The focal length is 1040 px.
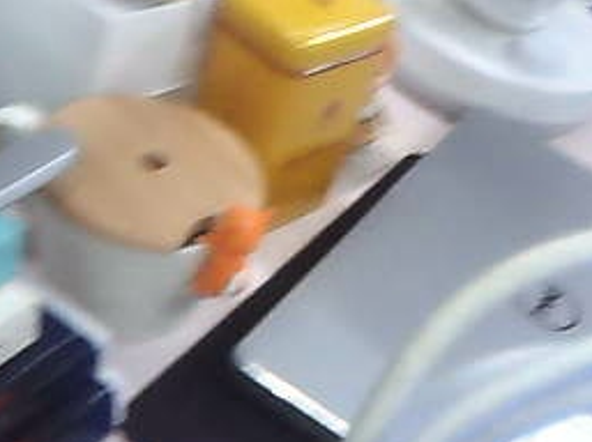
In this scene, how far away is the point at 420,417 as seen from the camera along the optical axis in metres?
0.109

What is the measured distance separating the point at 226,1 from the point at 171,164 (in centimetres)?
9.2

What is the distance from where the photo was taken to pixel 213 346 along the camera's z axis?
0.513 meters

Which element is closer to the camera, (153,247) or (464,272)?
(153,247)

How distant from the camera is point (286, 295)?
526mm

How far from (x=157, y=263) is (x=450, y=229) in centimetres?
20.8

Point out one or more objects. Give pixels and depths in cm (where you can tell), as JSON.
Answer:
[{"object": "wooden lid", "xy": [141, 219], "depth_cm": 45.5}, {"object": "laptop", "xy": [498, 357]}, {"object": "yellow tin", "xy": [296, 56], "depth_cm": 50.6}]

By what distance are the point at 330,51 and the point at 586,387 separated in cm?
42.0

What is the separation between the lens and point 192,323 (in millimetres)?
525

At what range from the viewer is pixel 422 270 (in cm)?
57.0

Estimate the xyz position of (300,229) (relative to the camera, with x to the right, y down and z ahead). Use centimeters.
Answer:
(0.3, 0.5, 60.2)

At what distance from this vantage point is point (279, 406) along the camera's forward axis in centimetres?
48.5

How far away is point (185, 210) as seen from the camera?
0.467 metres

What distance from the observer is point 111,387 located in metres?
0.456

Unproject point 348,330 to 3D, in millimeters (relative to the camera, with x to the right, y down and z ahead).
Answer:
(26, 55, 521)

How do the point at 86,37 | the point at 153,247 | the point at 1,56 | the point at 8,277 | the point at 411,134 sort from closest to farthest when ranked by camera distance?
the point at 8,277
the point at 153,247
the point at 86,37
the point at 1,56
the point at 411,134

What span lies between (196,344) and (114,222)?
3.60 inches

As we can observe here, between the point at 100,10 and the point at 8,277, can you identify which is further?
the point at 100,10
